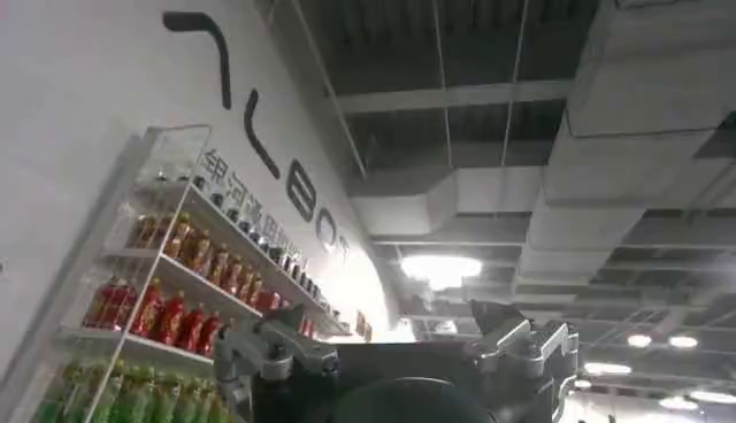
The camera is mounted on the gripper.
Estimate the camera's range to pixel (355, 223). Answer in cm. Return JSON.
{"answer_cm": 545.2}
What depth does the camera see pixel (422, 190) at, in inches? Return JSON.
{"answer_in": 190.4}
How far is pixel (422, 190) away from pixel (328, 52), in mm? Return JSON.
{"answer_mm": 1961}
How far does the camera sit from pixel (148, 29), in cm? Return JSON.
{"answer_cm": 191.5}
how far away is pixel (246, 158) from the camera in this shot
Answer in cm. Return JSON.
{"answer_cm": 279.8}
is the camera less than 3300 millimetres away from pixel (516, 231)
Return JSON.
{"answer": false}
